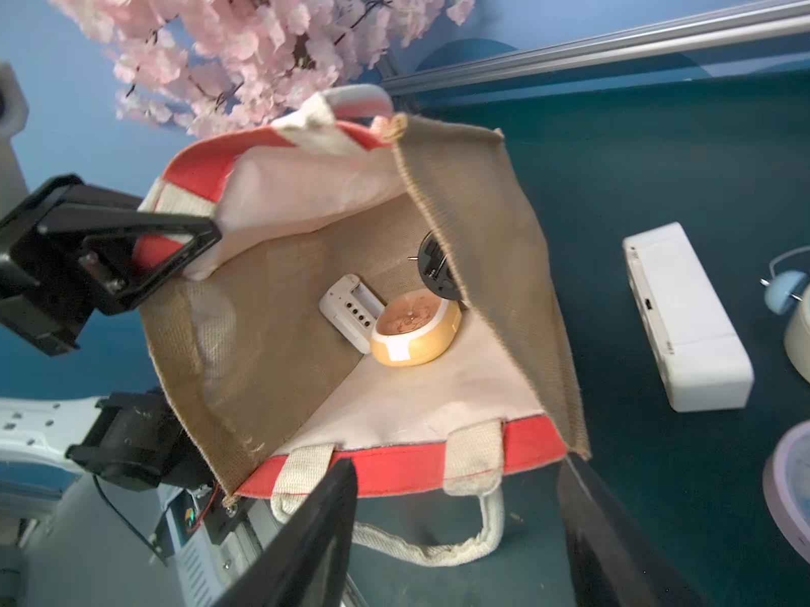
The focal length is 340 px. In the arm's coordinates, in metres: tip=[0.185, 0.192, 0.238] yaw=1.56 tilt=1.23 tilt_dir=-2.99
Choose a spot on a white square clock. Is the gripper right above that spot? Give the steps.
White square clock: pixel (351, 309)
Going straight down, the gripper lands at: (577, 574)
Error right in the picture ≈ -0.177 m
Error up in the picture ≈ 0.217 m
Picture right, in the arm's axes = (cos(yaw), sin(yaw)) = (cos(1.56), sin(1.56)) = (0.011, 1.000)
Picture up, in the arm's axes = (-sin(yaw), cos(yaw)) = (-1.000, 0.011)
Move = error right · picture right + error up · picture up = -0.177 · (0.011, 1.000) + 0.217 · (-1.000, 0.011) = (-0.219, -0.175) m
Goal = tip + move = (0.185, 0.192) + (-0.219, -0.175) = (-0.034, 0.017) m
Length of the move = √((-0.219)² + (-0.175)²) = 0.280 m
Lined up (within 0.02 m)? 0.280 ≥ 0.02, so no
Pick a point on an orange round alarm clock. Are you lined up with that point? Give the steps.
Orange round alarm clock: pixel (414, 329)
Going straight down, the gripper lands at: (577, 574)
Error right in the picture ≈ -0.106 m
Error up in the picture ≈ 0.187 m
Picture right, in the arm's axes = (cos(yaw), sin(yaw)) = (cos(1.56), sin(1.56)) = (0.011, 1.000)
Picture up, in the arm's axes = (-sin(yaw), cos(yaw)) = (-1.000, 0.011)
Move = error right · picture right + error up · picture up = -0.106 · (0.011, 1.000) + 0.187 · (-1.000, 0.011) = (-0.188, -0.104) m
Goal = tip + move = (0.185, 0.192) + (-0.188, -0.104) = (-0.003, 0.088) m
Length of the move = √((-0.188)² + (-0.104)²) = 0.215 m
Lined up (within 0.02 m)? 0.215 ≥ 0.02, so no
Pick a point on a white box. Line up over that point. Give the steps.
White box: pixel (687, 320)
Going straight down, the gripper lands at: (577, 574)
Error right in the picture ≈ 0.123 m
Error up in the picture ≈ 0.133 m
Picture right, in the arm's axes = (cos(yaw), sin(yaw)) = (cos(1.56), sin(1.56)) = (0.011, 1.000)
Picture up, in the arm's axes = (-sin(yaw), cos(yaw)) = (-1.000, 0.011)
Move = error right · picture right + error up · picture up = 0.123 · (0.011, 1.000) + 0.133 · (-1.000, 0.011) = (-0.132, 0.124) m
Goal = tip + move = (0.185, 0.192) + (-0.132, 0.124) = (0.053, 0.316) m
Length of the move = √((-0.132)² + 0.124²) = 0.181 m
Lined up to begin with (within 0.02 m)? 0.181 ≥ 0.02, so no
